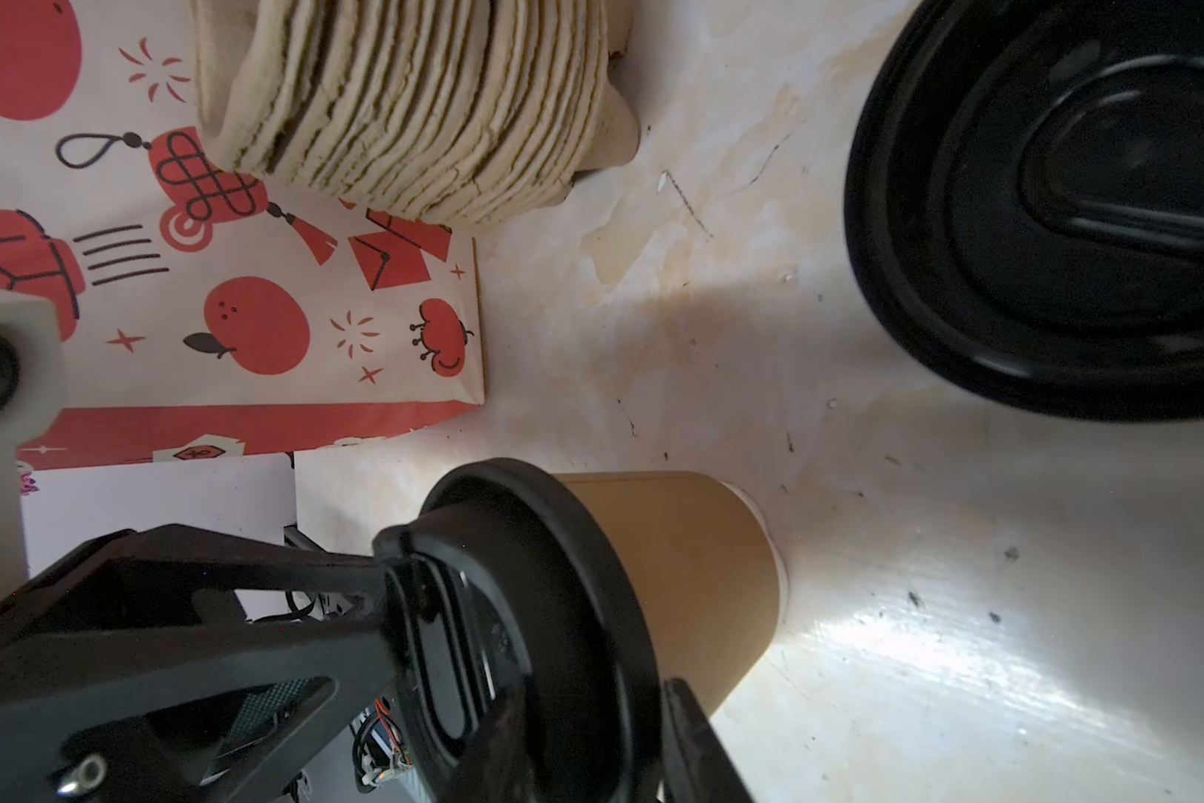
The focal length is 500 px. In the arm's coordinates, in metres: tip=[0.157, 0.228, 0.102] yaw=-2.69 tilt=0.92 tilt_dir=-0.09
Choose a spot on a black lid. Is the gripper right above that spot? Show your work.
Black lid: pixel (577, 585)
Spot straight below the gripper: (597, 713)
Offset right in the picture ~ -0.007 m
Offset up in the picture ~ 0.021 m
Picture right, in the arm's axes = (cos(yaw), sin(yaw)) = (cos(-2.69), sin(-2.69)) = (-0.900, -0.436)
Picture up, in the arm's axes = (-sin(yaw), cos(yaw)) = (0.436, -0.900)
Move = offset right * picture right + offset up * picture up = -0.007 * (-0.900, -0.436) + 0.021 * (0.436, -0.900) = (0.015, -0.016) m
Goal = tip + move = (0.157, 0.228) + (0.015, -0.016) = (0.172, 0.212) m
Distance to move = sqrt(0.015**2 + (-0.016)**2) = 0.022 m
Lined up (within 0.02 m)? 0.022 >= 0.02, so no
